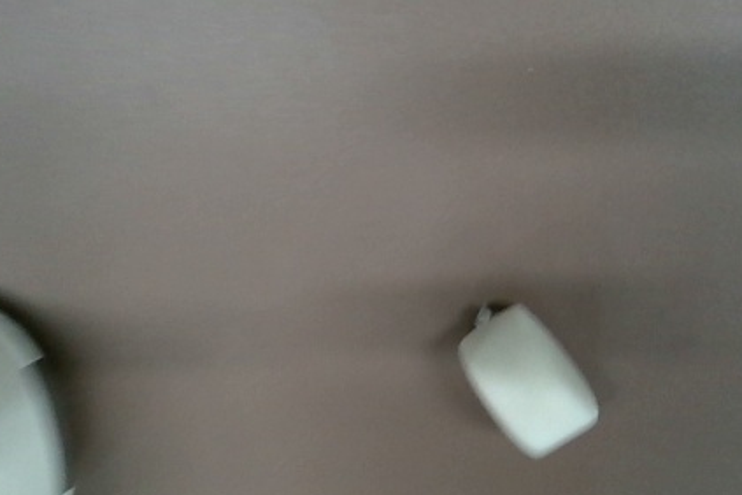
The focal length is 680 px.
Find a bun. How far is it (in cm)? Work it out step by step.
Pixel: (528, 378)
Opposite edges: (476, 314), (569, 439)
Size in the image = √((569 − 476)² + (439 − 314)²) = 156 px
Actual size ≈ 6.6 cm
Depth = focal length × actual size / size in the image = 680 × 6.6 / 156 = 28.8 cm
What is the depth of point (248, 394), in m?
0.32
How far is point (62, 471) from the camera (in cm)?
32.6
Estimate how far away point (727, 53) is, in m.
0.27
